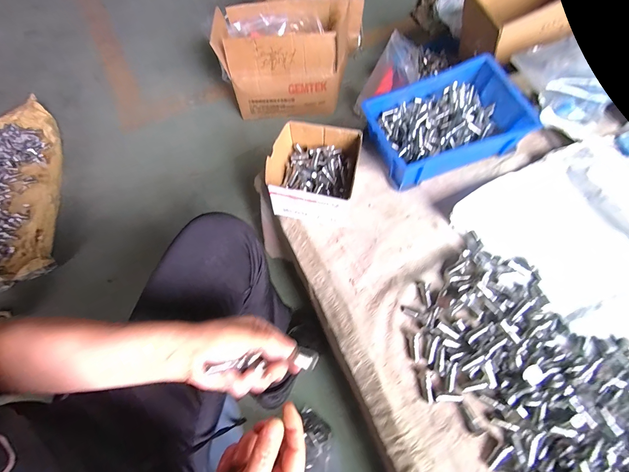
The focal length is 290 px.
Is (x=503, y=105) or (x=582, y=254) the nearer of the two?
(x=582, y=254)

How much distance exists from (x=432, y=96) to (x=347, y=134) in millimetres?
198

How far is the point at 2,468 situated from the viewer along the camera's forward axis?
0.165 meters

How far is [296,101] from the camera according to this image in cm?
101.0

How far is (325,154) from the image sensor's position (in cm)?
51.6

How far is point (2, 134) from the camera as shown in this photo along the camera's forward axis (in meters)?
1.081

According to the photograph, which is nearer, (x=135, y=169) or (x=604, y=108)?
(x=604, y=108)

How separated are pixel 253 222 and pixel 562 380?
766 mm

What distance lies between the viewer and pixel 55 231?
856 mm

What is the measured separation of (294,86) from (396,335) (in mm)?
868

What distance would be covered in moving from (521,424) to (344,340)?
0.235 metres

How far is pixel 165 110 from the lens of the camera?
1179mm

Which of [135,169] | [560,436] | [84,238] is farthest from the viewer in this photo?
[135,169]

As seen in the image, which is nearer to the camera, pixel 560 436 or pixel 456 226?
pixel 560 436

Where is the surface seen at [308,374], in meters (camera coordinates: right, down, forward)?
(-0.013, 0.324, 0.667)

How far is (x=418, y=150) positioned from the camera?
510mm

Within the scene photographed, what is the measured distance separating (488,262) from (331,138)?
0.332 metres

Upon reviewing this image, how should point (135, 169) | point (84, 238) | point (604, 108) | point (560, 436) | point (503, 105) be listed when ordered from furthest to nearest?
point (135, 169), point (84, 238), point (604, 108), point (503, 105), point (560, 436)

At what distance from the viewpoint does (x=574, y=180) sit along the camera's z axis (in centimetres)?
50.2

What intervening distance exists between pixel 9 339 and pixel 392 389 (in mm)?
416

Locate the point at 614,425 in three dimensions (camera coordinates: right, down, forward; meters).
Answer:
(0.359, 0.226, 0.343)

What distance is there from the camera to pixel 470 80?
545 mm

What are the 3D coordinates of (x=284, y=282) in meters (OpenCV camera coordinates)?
(-0.082, 0.126, 0.775)
